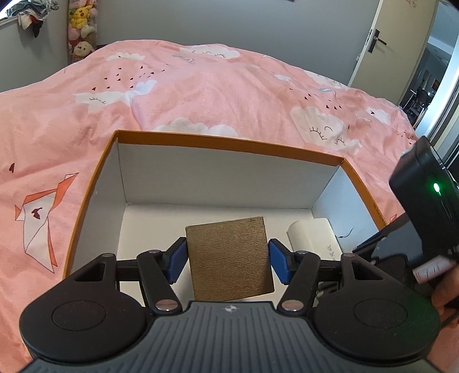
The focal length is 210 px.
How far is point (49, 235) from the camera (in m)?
0.182
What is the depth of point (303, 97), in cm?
49.6
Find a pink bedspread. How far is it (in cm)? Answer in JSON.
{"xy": [59, 122], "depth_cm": 25.8}
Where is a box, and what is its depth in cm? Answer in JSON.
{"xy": [155, 184], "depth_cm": 26.0}
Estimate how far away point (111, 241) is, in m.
0.196
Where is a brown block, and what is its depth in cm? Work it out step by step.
Location: (230, 266)
Opposite edges: (190, 265), (268, 255)
Apparent size = sqrt((268 - 190)^2 + (265 - 255)^2) = 79 px
Real size: about 5.3 cm
Depth = focal length * real size / apparent size = 210 * 5.3 / 79 = 14.1 cm
